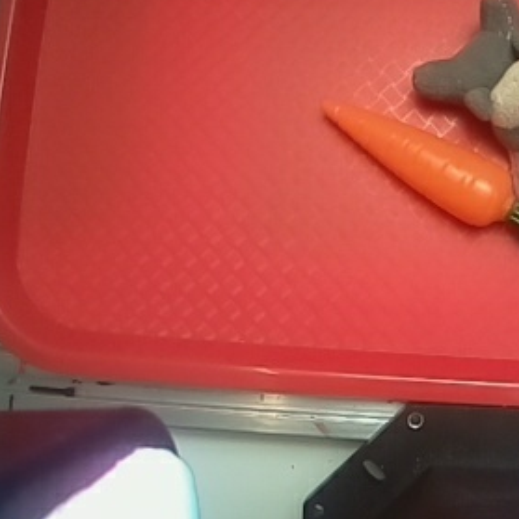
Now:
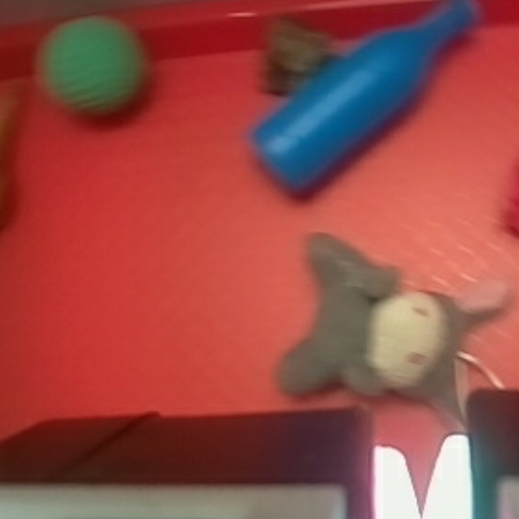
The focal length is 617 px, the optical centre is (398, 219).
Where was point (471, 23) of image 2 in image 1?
out of view
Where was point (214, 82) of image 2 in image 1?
out of view
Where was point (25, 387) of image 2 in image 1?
[149, 77]
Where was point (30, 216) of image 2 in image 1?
out of view
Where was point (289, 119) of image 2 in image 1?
out of view
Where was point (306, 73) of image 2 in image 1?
out of view
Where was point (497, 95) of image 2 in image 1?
out of view
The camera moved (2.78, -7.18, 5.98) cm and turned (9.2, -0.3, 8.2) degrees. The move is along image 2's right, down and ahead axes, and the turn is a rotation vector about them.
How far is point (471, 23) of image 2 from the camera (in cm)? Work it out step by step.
In image 1: out of view, so can't triangulate
Estimated depth ≈ 26.2 cm
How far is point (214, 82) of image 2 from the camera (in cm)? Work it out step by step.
In image 1: out of view, so can't triangulate
Estimated depth ≈ 27.3 cm
